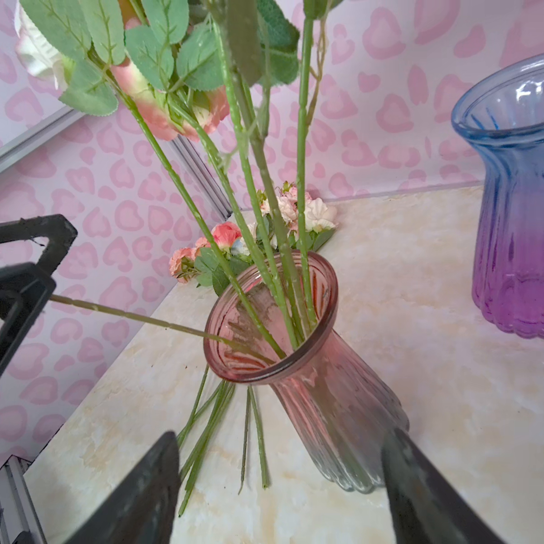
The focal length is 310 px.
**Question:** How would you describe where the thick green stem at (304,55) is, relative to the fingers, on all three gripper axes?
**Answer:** To get to the thick green stem at (304,55): 1.6cm right, 11.1cm up and 12.8cm forward.

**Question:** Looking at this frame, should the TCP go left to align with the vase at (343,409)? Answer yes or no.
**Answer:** no

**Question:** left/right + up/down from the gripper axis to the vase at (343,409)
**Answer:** To center the vase at (343,409) on the tool axis, the gripper moves 5.1cm right and 10.0cm down.

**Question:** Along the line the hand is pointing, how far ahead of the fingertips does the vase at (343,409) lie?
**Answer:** Around 9.9cm to go.

